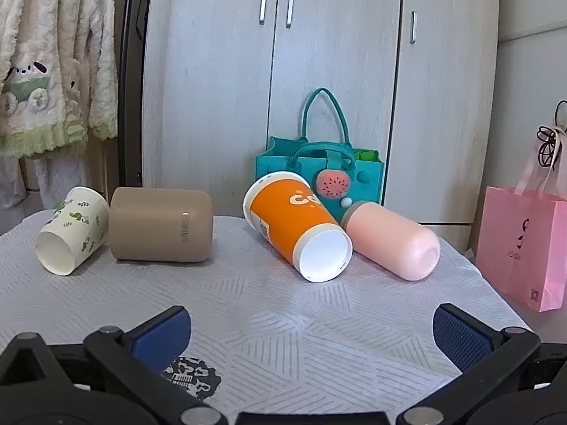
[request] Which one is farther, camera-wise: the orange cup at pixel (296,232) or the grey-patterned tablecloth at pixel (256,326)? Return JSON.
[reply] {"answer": "orange cup"}
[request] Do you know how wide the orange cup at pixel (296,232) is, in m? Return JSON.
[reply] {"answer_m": 0.068}
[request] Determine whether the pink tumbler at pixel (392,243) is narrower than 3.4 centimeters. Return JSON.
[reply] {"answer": false}
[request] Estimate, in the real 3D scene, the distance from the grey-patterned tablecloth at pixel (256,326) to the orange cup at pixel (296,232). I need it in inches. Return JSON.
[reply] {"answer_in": 4.3}
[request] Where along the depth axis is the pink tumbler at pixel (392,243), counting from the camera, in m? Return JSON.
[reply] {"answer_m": 0.387}
